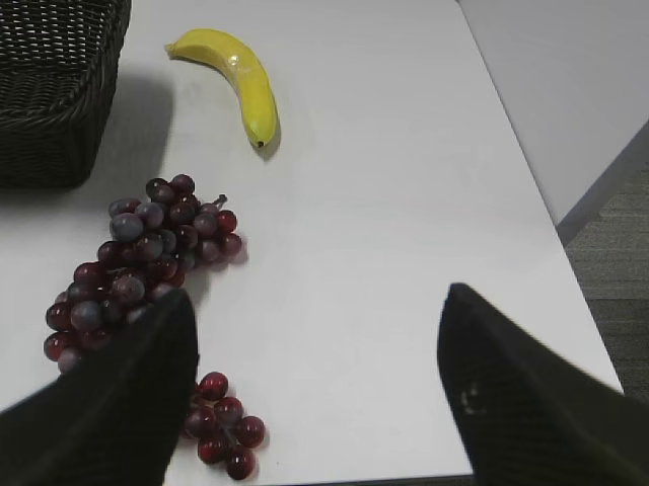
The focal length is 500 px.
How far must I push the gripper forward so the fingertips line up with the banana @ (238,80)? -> Looks like 0.398 meters.
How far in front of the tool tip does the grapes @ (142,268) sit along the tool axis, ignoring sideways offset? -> About 0.185 meters, forward only.
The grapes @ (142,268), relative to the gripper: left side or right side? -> My answer: left.
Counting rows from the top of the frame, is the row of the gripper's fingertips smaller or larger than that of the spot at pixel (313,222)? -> The row number is larger for the gripper's fingertips.
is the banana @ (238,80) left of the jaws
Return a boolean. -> true
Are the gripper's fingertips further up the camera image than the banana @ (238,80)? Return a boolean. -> False.
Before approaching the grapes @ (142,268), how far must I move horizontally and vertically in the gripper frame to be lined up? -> Move 0.113 meters to the left and 0.086 meters down.
